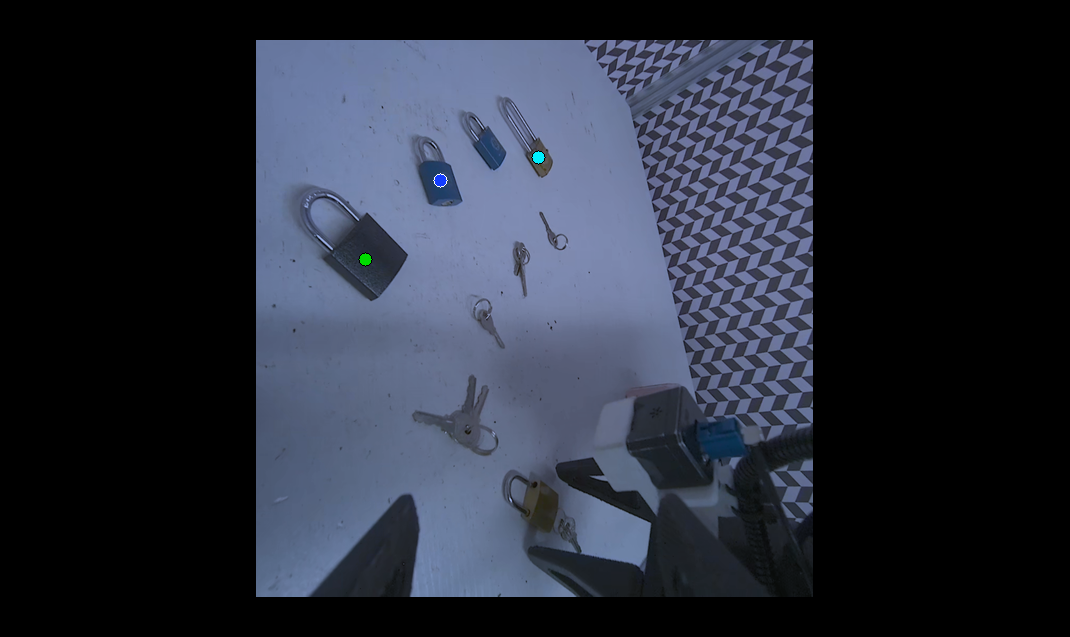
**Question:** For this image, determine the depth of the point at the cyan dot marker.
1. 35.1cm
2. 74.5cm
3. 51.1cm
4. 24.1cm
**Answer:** 1

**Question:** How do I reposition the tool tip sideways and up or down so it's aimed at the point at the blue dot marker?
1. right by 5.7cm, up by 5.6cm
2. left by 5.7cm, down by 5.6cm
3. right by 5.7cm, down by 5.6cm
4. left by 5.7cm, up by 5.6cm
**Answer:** 4

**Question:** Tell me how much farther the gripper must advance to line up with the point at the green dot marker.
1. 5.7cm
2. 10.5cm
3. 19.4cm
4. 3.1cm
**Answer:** 2

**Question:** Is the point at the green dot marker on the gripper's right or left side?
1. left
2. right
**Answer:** 1

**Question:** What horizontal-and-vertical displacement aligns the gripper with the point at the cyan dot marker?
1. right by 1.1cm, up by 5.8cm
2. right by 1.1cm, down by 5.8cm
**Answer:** 1

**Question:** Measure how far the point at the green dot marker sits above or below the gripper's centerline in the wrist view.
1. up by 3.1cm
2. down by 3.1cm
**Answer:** 1

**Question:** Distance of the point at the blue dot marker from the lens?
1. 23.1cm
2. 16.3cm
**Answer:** 1

